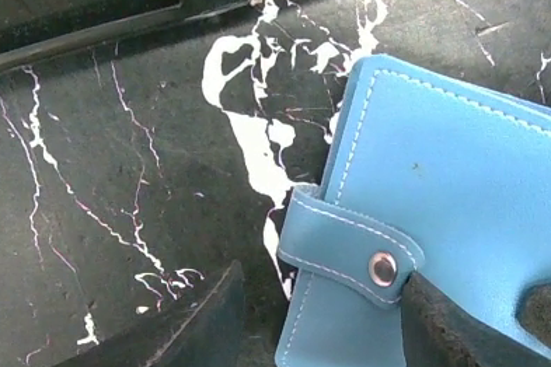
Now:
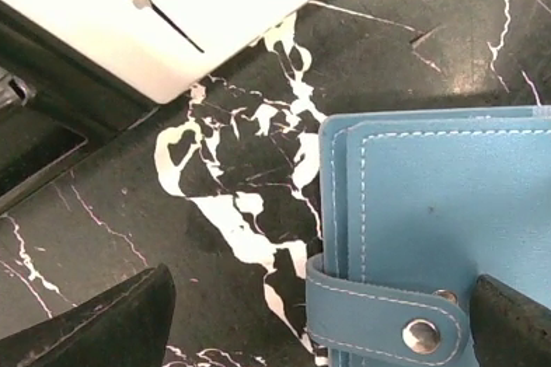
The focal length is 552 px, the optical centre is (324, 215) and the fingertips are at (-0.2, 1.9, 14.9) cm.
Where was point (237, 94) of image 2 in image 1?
[306, 25]
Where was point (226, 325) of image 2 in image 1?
[215, 250]
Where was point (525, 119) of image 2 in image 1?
out of view
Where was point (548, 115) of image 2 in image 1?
out of view
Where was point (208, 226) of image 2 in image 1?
[233, 144]
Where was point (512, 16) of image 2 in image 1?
out of view
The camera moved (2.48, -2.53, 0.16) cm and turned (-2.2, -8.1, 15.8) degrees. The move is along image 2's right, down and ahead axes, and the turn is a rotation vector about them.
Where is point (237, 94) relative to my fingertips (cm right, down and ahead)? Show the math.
In image 1: (306, 25)
Lens distortion: small
Without the rotation = (306, 25) rotated by (2.2, 8.1, -15.8) degrees = (329, 3)
Parallax in x = 329 - 237 = 92 px
Pixels from centre = 329 - 324 = 5 px
Depth = (focal length * move right - pixels from centre * move ahead) / parallax = (552 * 2.48 - 5 * 0.16) / 92 = (1368.96 - 0.8) / 92 = 1368.16 / 92 = 14.9 cm
Right of the camera = (x - centre x) * depth / focal length = (237 - 324) * 14.9 / 552 = -2.3 cm
Down from the camera = (y - centre y) * depth / focal length = (94 - 215) * 14.9 / 552 = -3.3 cm
From the fingertips = (right, down, depth) - fingertips = (-2.3, -3.3, 14.9) - (-0.2, 1.9, 14.9) = (-2.1, -5.2, 0.0) cm
Between the fingers? no
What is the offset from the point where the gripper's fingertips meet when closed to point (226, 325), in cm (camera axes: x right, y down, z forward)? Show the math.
In image 1: (215, 250)
Lens distortion: small
Without the rotation = (215, 250) rotated by (2.2, 8.1, -15.8) degrees = (304, 246)
Parallax in y = 246 - 325 = -79 px
Pixels from centre = 246 - 215 = 31 px
Depth = (focal length * move down - pixels from centre * move ahead) / parallax = (552 * (-2.53) - 31 * 0.16) / (-79) = (-1396.56 - 4.96) / (-79) = -1401.52 / (-79) = 17.7 cm
Right of the camera = (x - centre x) * depth / focal length = (226 - 324) * 17.7 / 552 = -3.1 cm
Down from the camera = (y - centre y) * depth / focal length = (325 - 215) * 17.7 / 552 = 3.5 cm
From the fingertips = (right, down, depth) - fingertips = (-3.1, 3.5, 17.7) - (-0.2, 1.9, 14.9) = (-2.9, 1.6, 2.8) cm
Between the fingers? no
